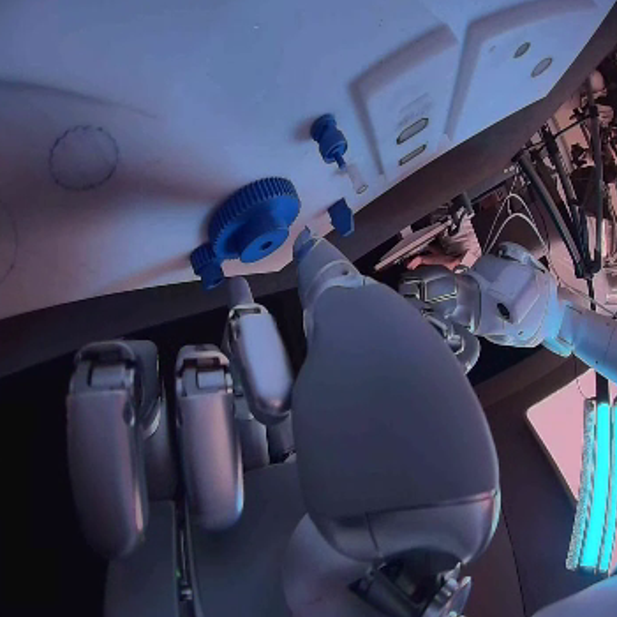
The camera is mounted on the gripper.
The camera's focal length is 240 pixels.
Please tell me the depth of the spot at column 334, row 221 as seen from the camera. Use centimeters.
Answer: About 21.4cm from the camera.
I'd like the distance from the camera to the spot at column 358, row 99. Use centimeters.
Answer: Somewhere near 10.0cm.
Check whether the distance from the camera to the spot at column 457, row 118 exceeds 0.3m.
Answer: No.
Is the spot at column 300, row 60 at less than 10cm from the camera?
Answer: Yes.
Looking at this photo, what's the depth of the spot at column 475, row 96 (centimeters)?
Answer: 11.7cm, roughly.
